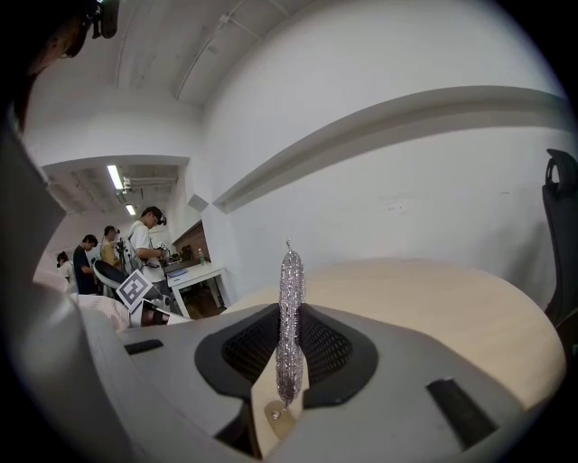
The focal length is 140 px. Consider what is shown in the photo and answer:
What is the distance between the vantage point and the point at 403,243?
1.912 ft

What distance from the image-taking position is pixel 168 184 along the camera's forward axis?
9.614ft

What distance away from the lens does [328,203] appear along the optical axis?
807 mm

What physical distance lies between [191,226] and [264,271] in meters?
1.929

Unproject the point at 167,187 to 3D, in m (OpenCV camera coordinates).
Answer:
(-3.800, -1.413, 3.338)

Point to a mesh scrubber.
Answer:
(289, 271)

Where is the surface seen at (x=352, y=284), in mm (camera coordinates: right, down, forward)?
(257, 208, 502)

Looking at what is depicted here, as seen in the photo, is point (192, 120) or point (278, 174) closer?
point (278, 174)

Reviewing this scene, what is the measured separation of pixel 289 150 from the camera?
2.522ft

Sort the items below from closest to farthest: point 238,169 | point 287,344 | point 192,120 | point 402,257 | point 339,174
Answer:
point 287,344 → point 402,257 → point 339,174 → point 238,169 → point 192,120

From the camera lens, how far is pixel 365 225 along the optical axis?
69.6 centimetres

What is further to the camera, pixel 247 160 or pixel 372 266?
pixel 247 160

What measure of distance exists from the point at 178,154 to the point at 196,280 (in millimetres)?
1471

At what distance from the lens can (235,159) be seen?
1.051m

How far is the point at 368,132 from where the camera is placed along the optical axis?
580 mm

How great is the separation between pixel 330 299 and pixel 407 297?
0.254 metres

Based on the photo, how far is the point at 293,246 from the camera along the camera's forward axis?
1.010 metres

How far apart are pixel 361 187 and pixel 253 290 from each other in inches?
55.92
